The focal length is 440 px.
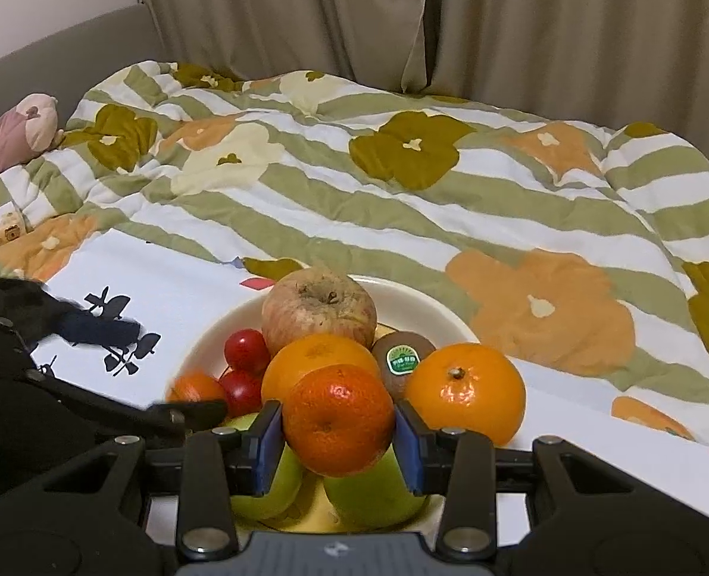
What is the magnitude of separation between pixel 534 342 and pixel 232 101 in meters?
1.166

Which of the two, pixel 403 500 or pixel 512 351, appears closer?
pixel 403 500

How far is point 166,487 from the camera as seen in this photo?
0.273ft

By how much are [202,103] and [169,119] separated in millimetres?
145

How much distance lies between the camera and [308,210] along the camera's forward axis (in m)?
0.801

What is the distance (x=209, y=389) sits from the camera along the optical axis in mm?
239

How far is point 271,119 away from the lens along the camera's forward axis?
1041 millimetres

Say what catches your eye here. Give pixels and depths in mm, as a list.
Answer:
- apple (318, 309): 255 mm
- white bowl (423, 303): 301 mm
- pink plush toy (0, 142): 847 mm
- kiwi (402, 357): 254 mm
- dark orange tangerine (337, 421): 123 mm
- striped floral quilt (447, 190): 771 mm

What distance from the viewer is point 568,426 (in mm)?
258

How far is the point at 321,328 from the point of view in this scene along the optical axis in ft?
0.813

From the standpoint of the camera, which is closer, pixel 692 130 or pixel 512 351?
pixel 512 351

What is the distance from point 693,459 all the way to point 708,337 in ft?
1.324

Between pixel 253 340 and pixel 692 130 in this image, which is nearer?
pixel 253 340

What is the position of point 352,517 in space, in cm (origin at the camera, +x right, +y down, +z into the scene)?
(0.0, 11.6, 20.4)

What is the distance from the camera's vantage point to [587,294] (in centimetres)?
57.2

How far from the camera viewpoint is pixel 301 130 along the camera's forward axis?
1.004 m

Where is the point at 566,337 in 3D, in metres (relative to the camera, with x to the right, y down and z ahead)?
(0.277, 0.062, 0.531)

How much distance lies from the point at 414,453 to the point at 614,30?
4.006 ft
